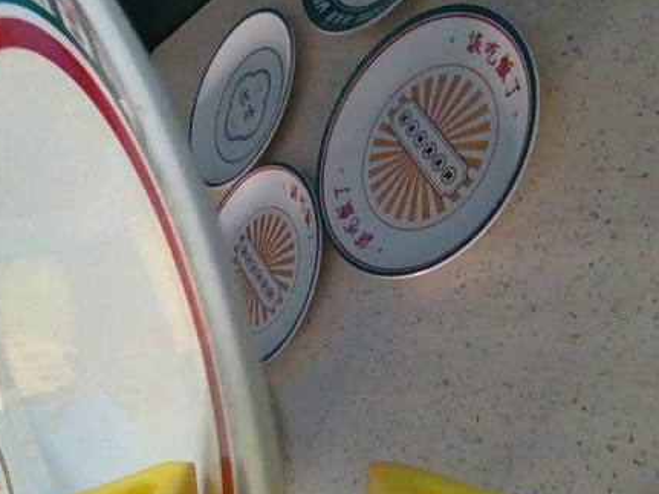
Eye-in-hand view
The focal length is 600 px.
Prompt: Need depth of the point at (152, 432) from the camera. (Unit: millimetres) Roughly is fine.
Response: 110 millimetres

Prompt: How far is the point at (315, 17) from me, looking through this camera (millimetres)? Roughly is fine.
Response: 512 millimetres

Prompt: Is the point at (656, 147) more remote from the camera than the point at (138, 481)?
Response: Yep

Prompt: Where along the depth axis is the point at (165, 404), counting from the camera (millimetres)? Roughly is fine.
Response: 104 millimetres

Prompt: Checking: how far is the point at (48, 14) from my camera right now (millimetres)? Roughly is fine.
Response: 93 millimetres

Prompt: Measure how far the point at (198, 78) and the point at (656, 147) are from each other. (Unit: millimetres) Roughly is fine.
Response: 536 millimetres

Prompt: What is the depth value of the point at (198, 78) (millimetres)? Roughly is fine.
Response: 709 millimetres

